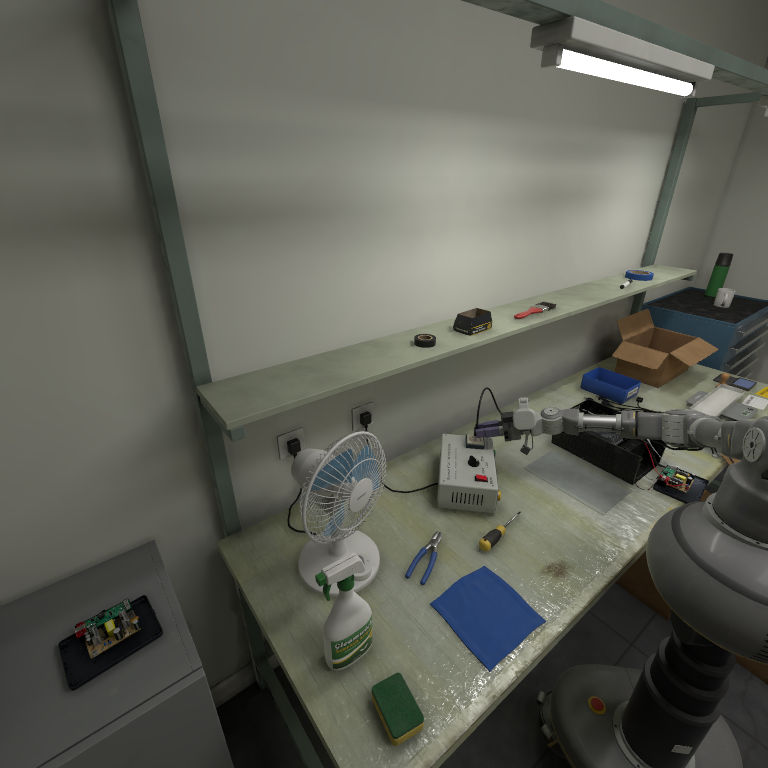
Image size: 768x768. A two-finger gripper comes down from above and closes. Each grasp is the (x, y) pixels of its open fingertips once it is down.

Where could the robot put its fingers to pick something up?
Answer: [[375, 723], [414, 694]]

